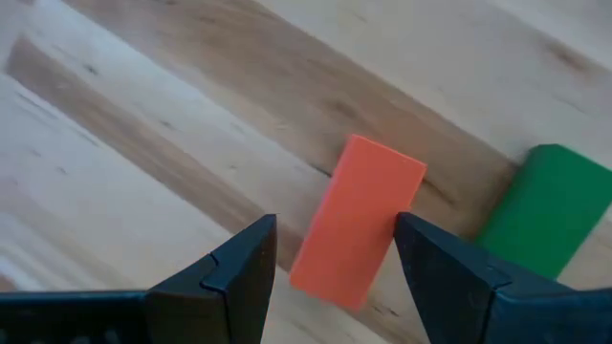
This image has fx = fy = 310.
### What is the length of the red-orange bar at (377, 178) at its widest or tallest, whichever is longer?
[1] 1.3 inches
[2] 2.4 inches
[2]

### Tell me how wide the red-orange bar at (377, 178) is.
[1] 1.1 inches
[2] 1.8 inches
[1]

